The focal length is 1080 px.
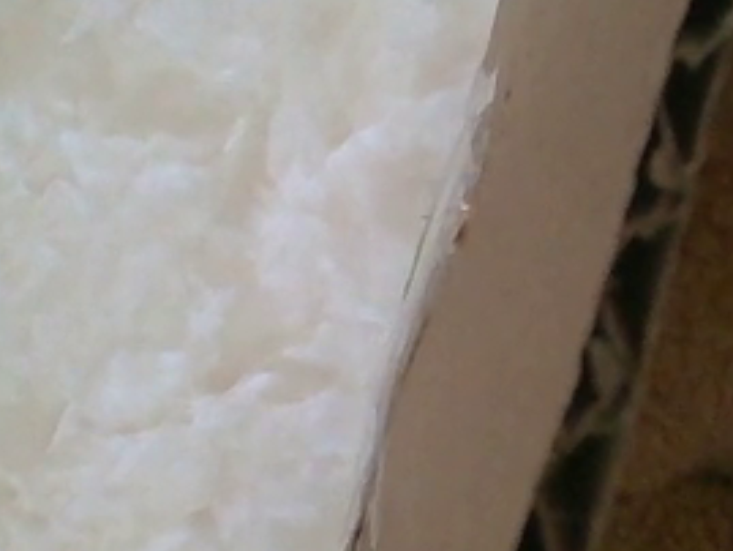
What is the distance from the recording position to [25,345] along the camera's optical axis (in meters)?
0.408

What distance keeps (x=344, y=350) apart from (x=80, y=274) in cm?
10.8

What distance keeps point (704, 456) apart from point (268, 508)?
24.3cm

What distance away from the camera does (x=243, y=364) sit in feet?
1.232

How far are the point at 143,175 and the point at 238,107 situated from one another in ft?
0.146

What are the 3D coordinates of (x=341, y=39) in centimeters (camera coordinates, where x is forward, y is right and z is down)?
(35.9, -0.8, -7.8)

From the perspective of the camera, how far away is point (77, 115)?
0.396 metres

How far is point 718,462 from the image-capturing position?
0.153 meters

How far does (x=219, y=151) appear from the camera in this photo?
37.6 cm

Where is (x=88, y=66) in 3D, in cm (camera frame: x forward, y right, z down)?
(39.4, -10.1, -7.6)

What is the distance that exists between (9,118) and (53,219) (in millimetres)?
42

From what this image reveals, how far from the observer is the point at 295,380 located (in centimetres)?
36.9

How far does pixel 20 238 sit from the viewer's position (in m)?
0.407

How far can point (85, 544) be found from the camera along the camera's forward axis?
0.401 m

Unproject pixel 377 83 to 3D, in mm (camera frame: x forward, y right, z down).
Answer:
(355, 4, -63)

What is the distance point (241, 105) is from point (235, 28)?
26 mm

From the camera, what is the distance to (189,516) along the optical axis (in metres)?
0.385
